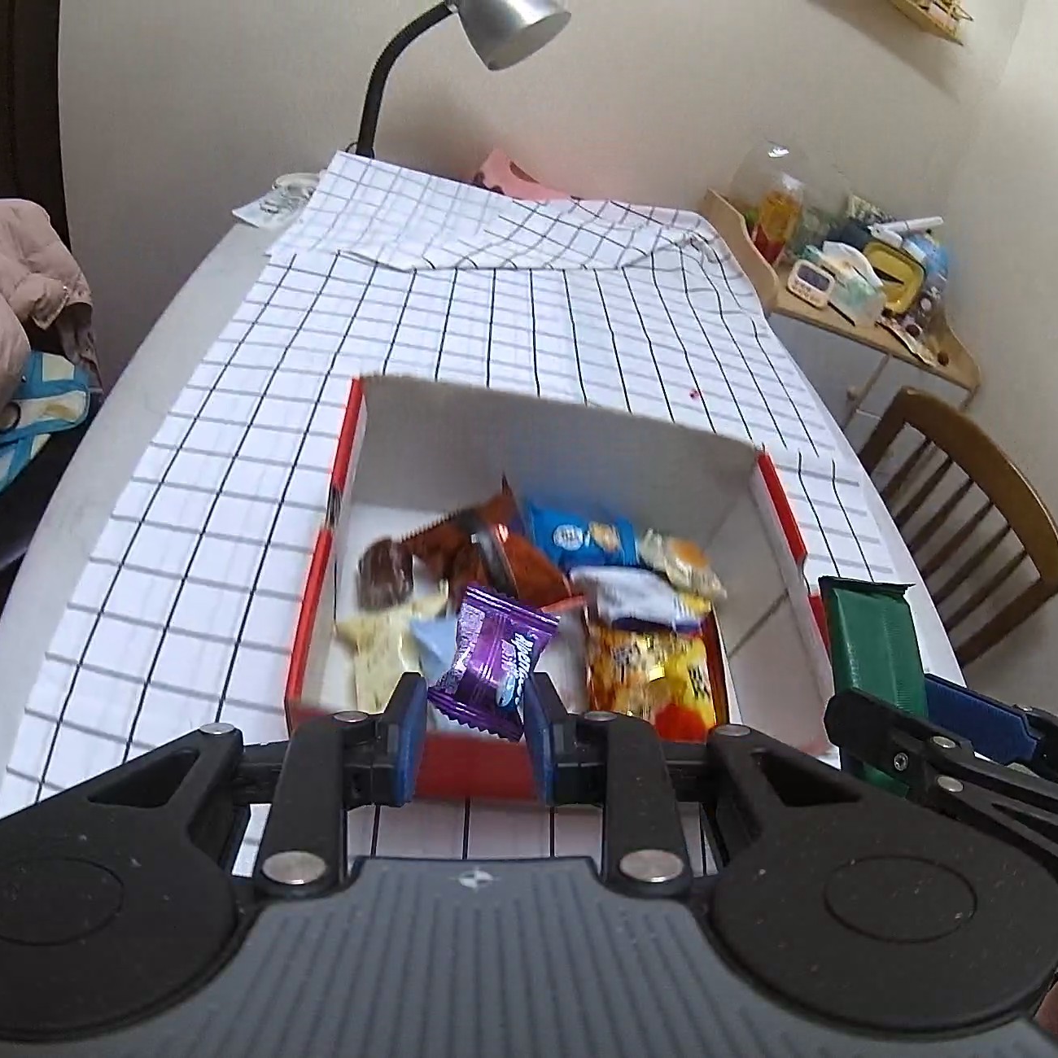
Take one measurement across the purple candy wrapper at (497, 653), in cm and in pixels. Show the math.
True span ~ 3.7 cm
Edge pixels: (470, 726), (516, 603)
Span in the image = sqrt((516 - 470)**2 + (726 - 603)**2) = 131 px
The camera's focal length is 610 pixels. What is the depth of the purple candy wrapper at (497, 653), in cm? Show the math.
Distance from the camera = focal length * true span / span in the image = 610 * 3.7 / 131 = 17.2 cm
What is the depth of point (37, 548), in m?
0.342
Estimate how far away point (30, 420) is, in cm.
76.8
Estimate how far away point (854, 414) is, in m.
0.968
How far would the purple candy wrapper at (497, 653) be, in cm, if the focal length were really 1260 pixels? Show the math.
Distance from the camera = focal length * true span / span in the image = 1260 * 3.7 / 131 = 35.6 cm
